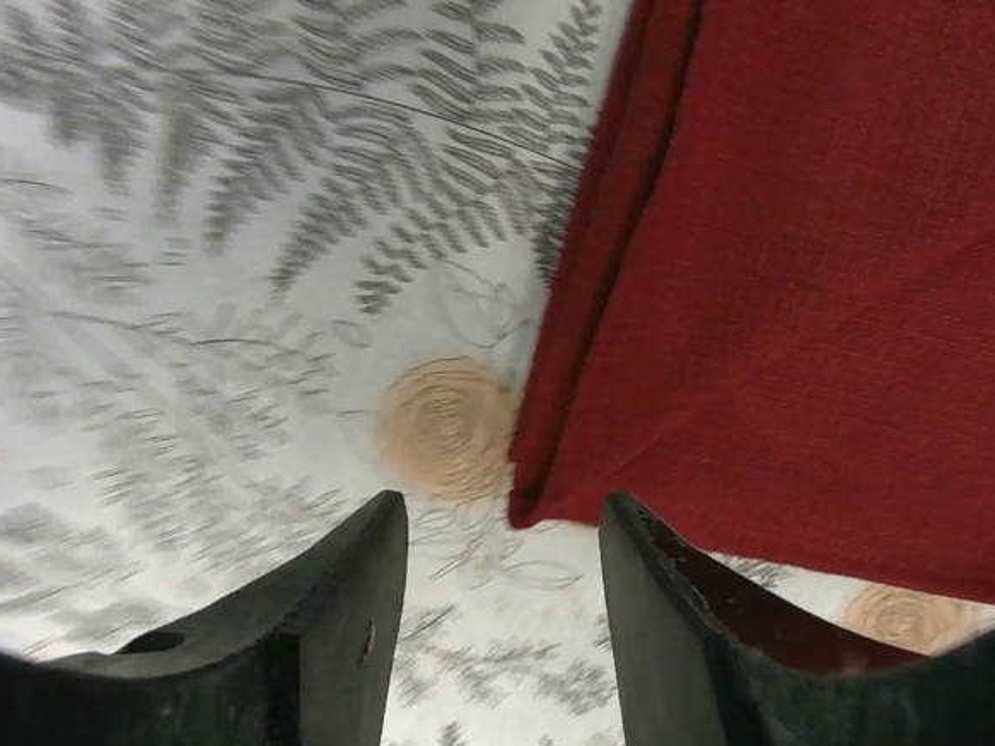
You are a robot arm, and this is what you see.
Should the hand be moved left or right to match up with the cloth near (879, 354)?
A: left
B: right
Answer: B
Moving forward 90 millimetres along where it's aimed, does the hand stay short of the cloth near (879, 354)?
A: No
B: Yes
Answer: A
